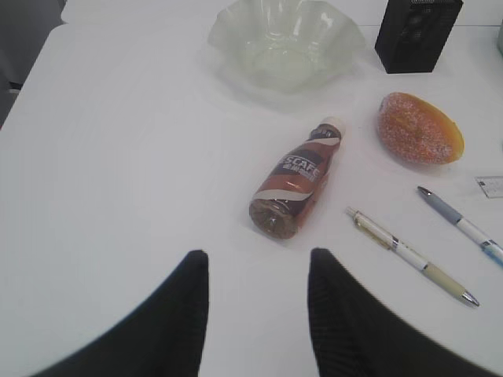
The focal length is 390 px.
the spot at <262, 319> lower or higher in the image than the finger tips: lower
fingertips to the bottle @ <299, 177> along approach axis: 10 inches
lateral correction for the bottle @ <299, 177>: right
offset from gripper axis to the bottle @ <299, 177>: 2 inches to the right, then 3 inches down
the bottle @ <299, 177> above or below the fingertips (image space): above
